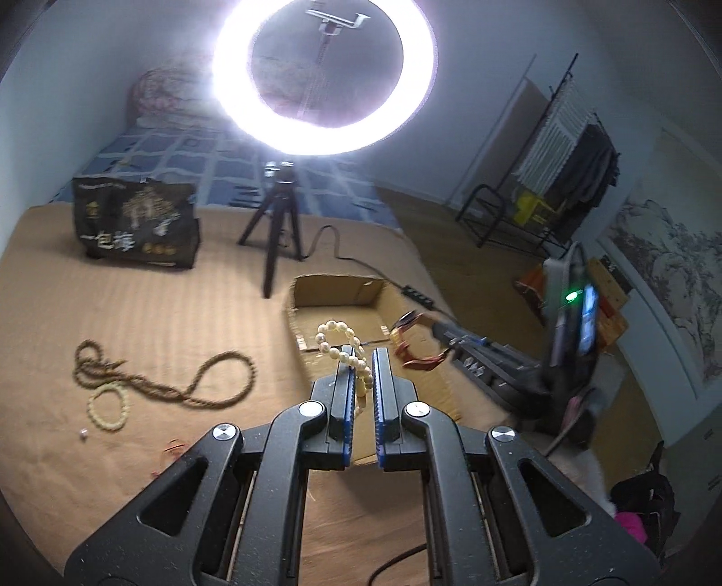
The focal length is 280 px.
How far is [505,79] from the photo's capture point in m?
1.410

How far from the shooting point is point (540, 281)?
4.766 feet

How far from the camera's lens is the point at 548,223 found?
79.46 inches

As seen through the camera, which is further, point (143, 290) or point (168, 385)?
point (143, 290)

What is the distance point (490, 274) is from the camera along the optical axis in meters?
1.609

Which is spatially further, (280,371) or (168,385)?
(280,371)

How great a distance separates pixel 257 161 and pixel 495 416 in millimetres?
921

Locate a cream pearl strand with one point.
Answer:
[336, 343]

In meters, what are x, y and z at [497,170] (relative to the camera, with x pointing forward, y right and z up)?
(2.046, 1.162, 0.981)

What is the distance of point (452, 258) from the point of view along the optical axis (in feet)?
5.089

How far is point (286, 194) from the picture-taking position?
37.3 centimetres

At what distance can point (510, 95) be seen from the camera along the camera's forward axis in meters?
1.516

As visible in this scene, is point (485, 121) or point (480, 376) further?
point (485, 121)

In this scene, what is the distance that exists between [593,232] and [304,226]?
3261 millimetres

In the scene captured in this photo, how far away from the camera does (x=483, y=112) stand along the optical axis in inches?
63.60

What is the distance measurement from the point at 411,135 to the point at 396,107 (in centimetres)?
160.5

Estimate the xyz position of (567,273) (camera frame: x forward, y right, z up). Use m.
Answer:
(0.135, 0.125, 0.007)

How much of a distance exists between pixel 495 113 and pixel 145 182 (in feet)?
7.230
